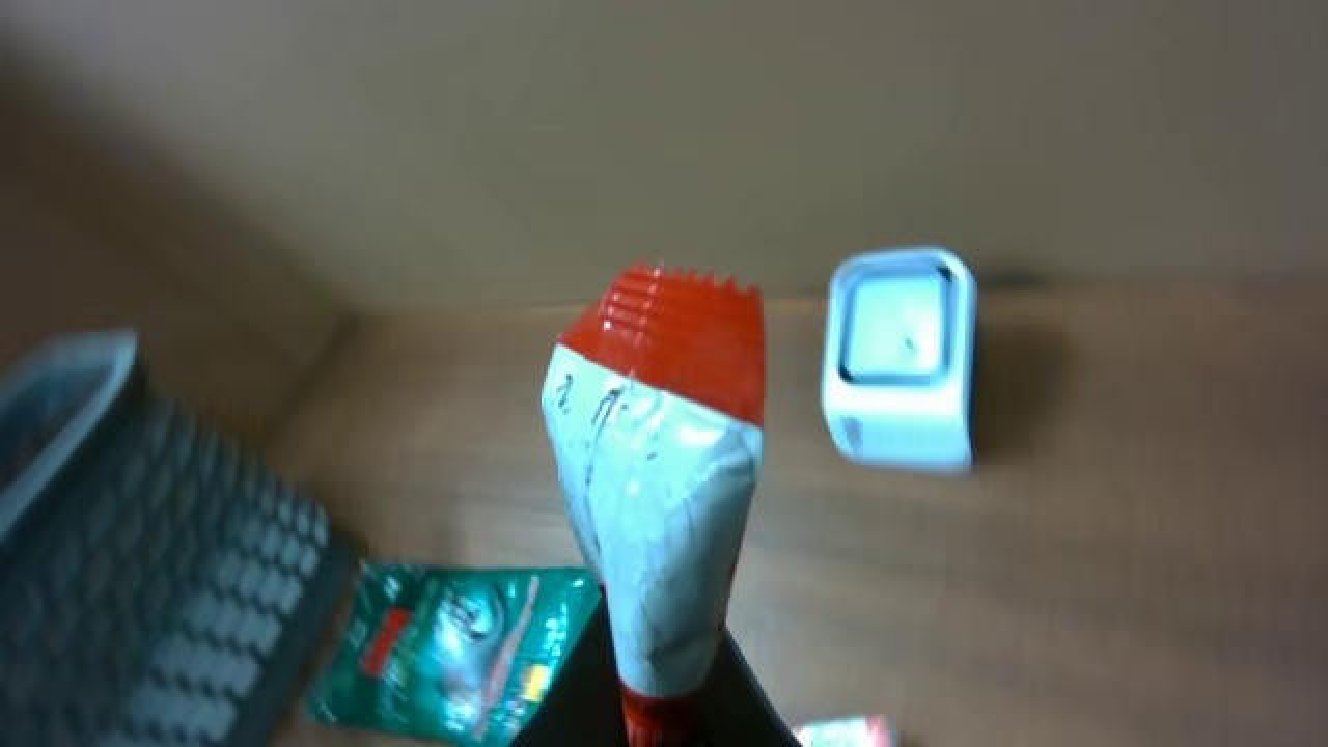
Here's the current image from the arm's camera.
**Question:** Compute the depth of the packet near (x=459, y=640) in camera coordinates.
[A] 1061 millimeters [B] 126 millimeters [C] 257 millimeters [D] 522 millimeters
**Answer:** D

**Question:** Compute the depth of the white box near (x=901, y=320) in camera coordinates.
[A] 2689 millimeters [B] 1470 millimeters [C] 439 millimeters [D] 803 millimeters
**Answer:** C

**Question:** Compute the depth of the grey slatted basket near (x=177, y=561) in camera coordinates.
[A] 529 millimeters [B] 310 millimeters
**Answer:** A

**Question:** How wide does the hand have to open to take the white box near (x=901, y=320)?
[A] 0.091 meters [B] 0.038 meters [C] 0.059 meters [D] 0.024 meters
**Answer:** A

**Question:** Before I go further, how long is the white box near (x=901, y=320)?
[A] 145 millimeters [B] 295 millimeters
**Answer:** A

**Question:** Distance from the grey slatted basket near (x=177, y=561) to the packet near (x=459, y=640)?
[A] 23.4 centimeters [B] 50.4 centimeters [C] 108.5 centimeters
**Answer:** A

